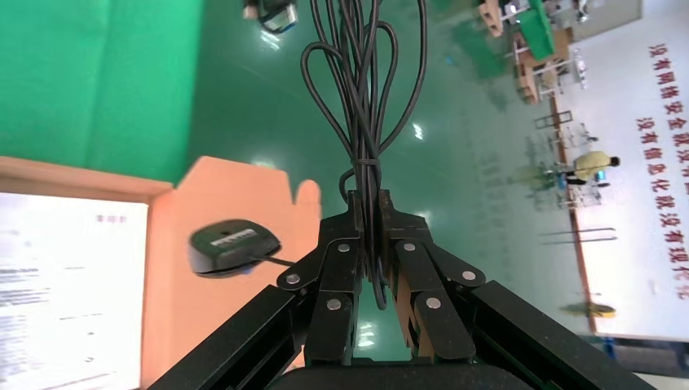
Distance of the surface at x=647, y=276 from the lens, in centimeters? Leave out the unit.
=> 402.1
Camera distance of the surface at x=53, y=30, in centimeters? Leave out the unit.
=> 39.6
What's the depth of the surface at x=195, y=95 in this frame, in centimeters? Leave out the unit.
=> 52.2
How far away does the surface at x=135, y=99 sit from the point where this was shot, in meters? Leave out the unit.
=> 0.448
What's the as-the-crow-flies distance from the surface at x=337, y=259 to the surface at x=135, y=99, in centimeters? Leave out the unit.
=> 45.0
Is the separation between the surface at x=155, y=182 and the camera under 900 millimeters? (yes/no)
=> yes
